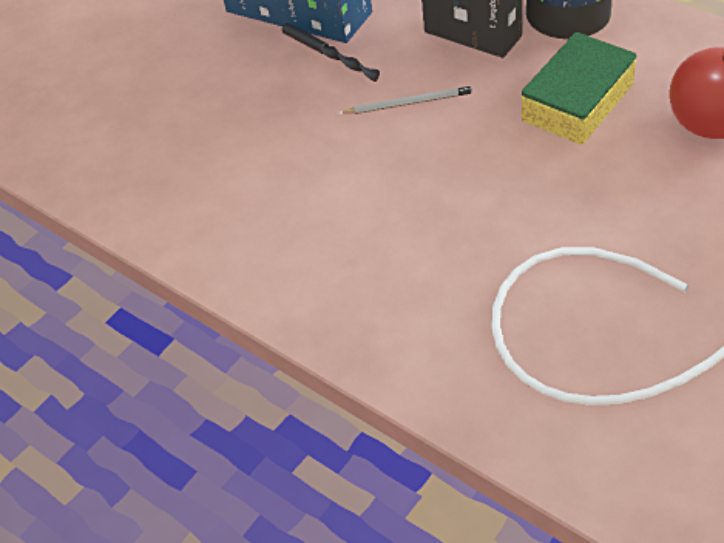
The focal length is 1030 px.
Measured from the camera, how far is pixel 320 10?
1043 millimetres

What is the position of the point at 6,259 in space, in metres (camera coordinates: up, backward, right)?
(0.022, -1.869, -0.634)

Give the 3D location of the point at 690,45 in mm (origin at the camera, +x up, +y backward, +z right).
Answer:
(225, -1002, 327)

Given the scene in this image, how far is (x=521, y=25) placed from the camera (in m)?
1.025

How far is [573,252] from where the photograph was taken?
33.37 inches

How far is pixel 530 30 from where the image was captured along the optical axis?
104.4 cm

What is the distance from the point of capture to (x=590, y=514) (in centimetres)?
71.0

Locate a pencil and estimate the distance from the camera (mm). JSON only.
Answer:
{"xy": [408, 101], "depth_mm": 986}

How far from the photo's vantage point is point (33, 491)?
1567 millimetres

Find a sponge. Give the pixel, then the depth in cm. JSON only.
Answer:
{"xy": [578, 87], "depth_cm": 92.6}

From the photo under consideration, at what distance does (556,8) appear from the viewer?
1.003m

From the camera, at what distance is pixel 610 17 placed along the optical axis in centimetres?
104.3
